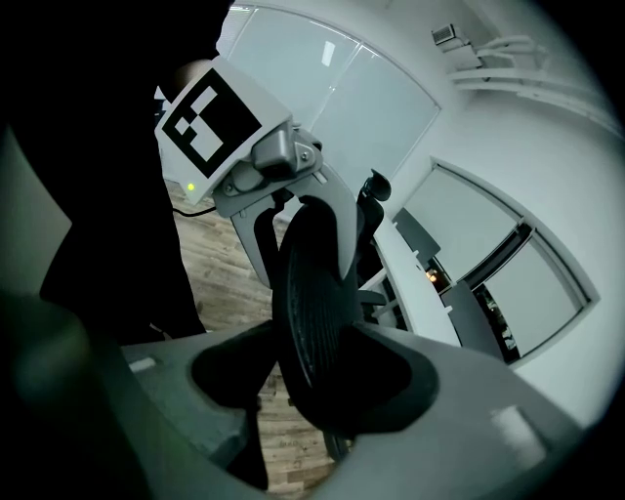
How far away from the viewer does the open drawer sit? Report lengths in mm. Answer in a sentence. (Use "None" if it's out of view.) None
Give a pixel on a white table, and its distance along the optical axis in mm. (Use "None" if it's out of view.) (427, 285), 1015 millimetres
